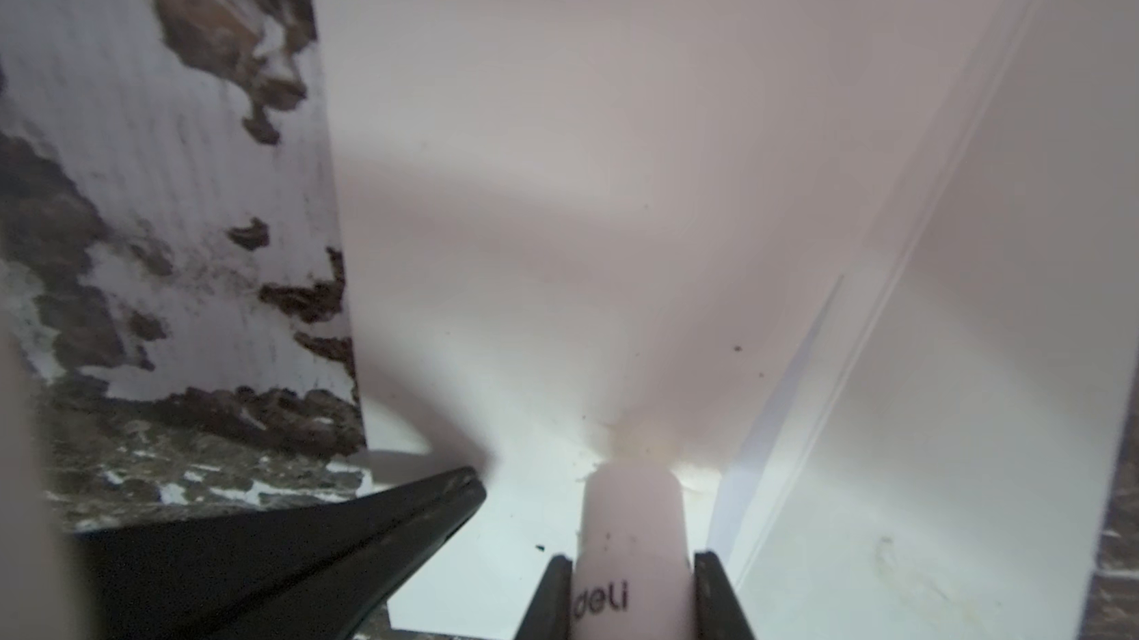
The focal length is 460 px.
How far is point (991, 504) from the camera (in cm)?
12.5
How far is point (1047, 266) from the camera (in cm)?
9.2
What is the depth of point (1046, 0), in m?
0.07
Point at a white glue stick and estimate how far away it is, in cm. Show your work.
Location: (634, 586)
Edge pixels: (573, 573), (692, 573)
Size in the image = 692 - 573 = 119 px
Actual size ~ 2.2 cm
Depth = focal length * actual size / size in the image = 460 * 2.2 / 119 = 8.5 cm
